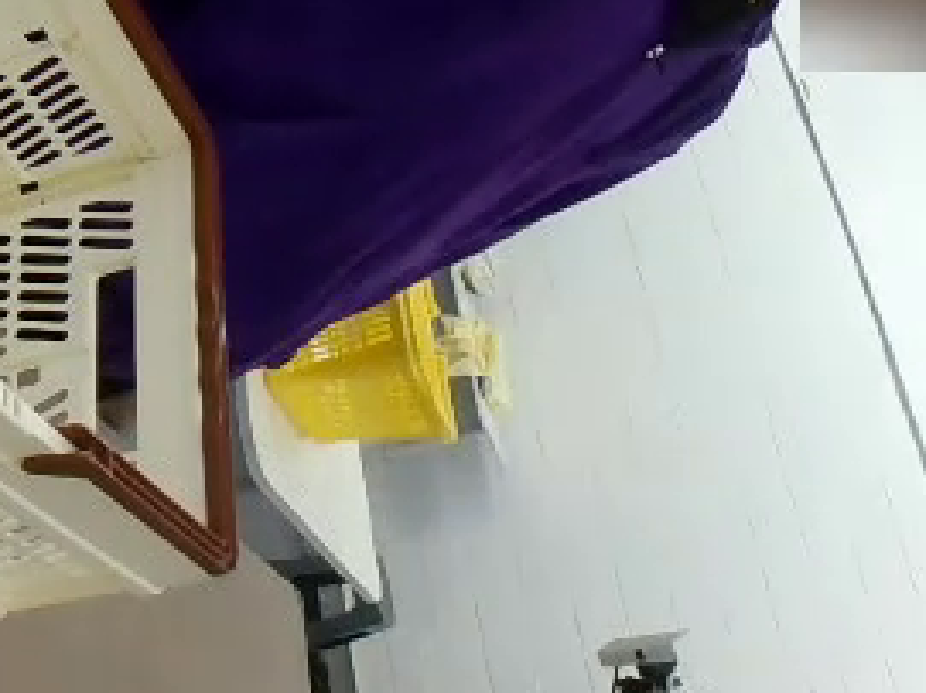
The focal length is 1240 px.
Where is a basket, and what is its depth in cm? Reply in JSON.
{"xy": [367, 380], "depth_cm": 146.5}
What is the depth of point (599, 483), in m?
4.775
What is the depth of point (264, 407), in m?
1.422
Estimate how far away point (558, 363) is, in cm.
495.2
